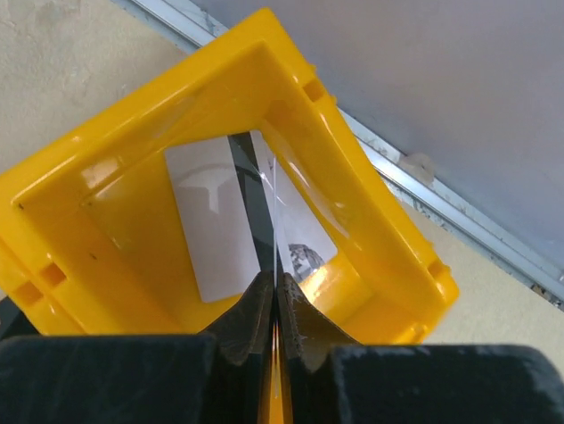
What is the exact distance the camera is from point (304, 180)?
218 millimetres

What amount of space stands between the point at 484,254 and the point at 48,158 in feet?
0.885

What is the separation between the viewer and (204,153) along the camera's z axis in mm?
214

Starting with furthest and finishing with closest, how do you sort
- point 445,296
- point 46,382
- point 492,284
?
point 492,284, point 445,296, point 46,382

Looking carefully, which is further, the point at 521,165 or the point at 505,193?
the point at 505,193

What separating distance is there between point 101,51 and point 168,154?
0.063 metres

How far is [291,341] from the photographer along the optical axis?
0.259 ft

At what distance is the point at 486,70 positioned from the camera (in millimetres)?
159

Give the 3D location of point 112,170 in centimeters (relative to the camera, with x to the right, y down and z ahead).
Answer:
(-7.9, -1.9, 17.9)

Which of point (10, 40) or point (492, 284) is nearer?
point (10, 40)

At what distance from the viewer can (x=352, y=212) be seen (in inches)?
7.53

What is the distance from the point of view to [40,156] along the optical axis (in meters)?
0.127

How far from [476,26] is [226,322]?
137 millimetres

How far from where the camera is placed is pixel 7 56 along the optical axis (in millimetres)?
191

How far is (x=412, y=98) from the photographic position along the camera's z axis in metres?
0.201

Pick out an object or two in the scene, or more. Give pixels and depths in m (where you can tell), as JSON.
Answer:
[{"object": "thin credit card", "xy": [268, 203], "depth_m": 0.223}, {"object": "white card", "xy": [212, 221], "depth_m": 0.216}, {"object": "yellow bin", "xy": [118, 167]}, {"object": "patterned card", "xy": [306, 247], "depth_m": 0.230}]

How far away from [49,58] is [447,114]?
0.675 feet

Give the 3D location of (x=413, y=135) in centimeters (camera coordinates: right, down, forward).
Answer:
(7.9, -4.6, 23.3)
